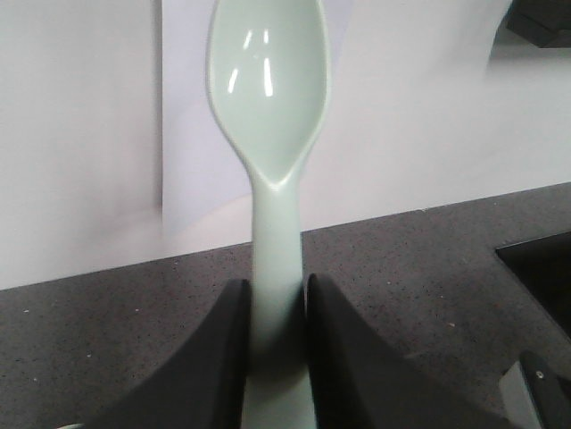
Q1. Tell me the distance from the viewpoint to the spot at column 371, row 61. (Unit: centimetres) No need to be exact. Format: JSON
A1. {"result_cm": 48}

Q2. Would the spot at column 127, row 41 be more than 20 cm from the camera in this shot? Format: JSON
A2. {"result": true}

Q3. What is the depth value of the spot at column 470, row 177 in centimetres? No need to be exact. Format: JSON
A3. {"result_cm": 71}

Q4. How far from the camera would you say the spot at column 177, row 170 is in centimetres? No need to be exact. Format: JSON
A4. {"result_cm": 45}

